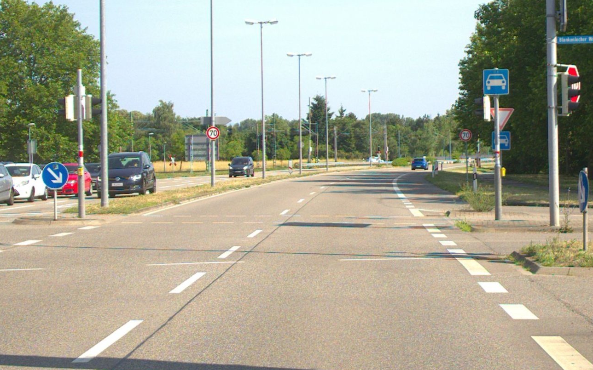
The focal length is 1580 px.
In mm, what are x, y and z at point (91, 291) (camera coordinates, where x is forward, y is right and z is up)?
(17741, -2294, -1185)

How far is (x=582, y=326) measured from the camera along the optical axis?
47.2 feet

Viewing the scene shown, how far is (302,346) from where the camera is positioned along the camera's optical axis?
12.7 meters

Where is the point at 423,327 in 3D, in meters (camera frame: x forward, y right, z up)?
(14.25, 1.15, -1.29)

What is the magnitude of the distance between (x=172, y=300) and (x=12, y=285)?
2.71 metres

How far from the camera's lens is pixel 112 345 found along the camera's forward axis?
12.6m

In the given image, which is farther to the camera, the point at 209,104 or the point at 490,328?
the point at 209,104

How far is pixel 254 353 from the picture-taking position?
12.1m

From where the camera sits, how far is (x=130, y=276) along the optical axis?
787 inches

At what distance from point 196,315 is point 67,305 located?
1761 mm

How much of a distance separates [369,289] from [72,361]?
22.8 ft

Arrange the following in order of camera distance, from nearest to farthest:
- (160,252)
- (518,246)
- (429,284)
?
(429,284) → (160,252) → (518,246)

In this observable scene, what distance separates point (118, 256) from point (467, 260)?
5184 mm

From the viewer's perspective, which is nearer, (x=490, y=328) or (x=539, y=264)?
(x=490, y=328)

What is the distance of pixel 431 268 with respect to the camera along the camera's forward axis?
21.3 meters

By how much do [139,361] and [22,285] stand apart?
7.09 m

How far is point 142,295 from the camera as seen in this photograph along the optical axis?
679 inches

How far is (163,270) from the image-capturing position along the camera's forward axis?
20734 millimetres

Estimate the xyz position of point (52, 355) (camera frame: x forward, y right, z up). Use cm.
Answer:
(1196, -184, -128)

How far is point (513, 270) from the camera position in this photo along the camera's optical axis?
21127 millimetres

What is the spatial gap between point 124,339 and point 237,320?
1.93 metres

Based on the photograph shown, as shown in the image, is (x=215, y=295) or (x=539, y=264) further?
(x=539, y=264)

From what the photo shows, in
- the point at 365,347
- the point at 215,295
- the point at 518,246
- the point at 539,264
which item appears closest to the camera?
the point at 365,347
